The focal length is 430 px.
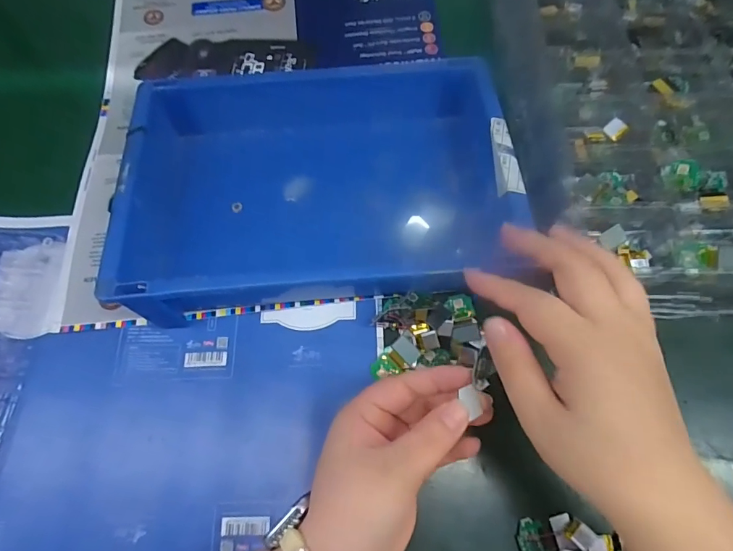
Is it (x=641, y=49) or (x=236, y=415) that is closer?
(x=236, y=415)

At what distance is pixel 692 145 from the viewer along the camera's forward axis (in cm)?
35.6

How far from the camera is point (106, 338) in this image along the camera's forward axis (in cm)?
33.9

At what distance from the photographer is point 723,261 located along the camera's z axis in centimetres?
31.1

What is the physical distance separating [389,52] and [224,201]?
261 millimetres

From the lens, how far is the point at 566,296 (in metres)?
0.22

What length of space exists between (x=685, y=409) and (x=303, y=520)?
0.951 feet

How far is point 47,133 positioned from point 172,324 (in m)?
1.36

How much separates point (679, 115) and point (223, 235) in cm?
40.0

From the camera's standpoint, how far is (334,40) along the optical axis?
489mm

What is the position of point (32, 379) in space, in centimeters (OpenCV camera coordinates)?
(-25.8, 8.0, 33.1)

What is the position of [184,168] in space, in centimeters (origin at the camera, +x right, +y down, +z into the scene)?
(-15.5, -9.1, 36.4)

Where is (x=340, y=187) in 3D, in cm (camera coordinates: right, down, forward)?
(-2.4, -8.1, 39.3)

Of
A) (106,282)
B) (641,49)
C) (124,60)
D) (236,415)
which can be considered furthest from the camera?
(124,60)

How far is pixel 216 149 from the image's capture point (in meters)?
0.39

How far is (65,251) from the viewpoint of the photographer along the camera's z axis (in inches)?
14.55

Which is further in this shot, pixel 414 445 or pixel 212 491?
pixel 212 491

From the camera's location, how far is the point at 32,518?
0.972 ft

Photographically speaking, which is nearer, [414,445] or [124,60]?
[414,445]

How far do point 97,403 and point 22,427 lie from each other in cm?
5.5

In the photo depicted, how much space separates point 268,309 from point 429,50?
342 mm

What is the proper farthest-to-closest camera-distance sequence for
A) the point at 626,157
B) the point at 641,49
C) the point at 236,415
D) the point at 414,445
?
the point at 641,49, the point at 626,157, the point at 236,415, the point at 414,445

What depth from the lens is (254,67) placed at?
18.66 inches
